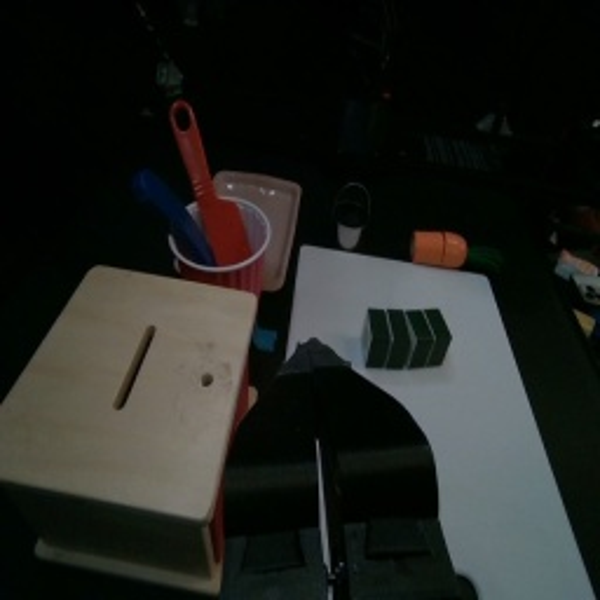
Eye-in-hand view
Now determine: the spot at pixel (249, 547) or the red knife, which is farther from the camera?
red knife
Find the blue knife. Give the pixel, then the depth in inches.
(165, 200), 11 in
